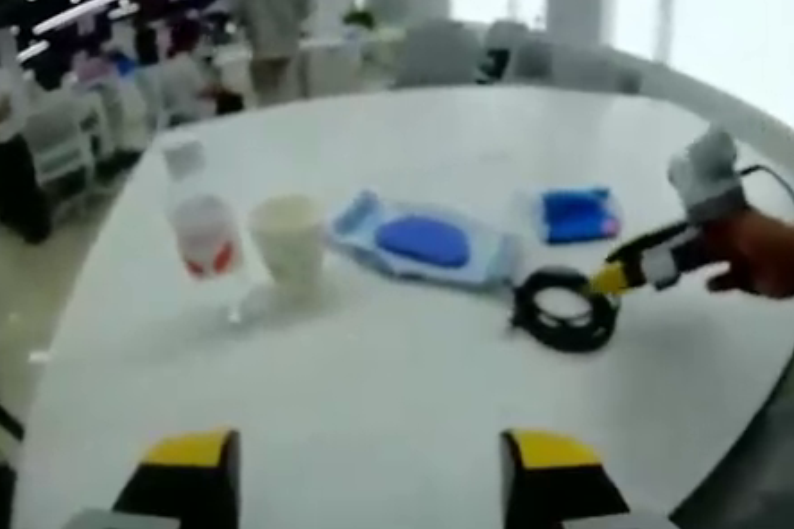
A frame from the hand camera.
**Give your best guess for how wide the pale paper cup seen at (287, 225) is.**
Roughly 6.1 cm.

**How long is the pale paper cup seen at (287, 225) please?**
Roughly 9.2 cm.

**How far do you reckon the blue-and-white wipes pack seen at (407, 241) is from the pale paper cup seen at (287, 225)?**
Roughly 14.6 cm.

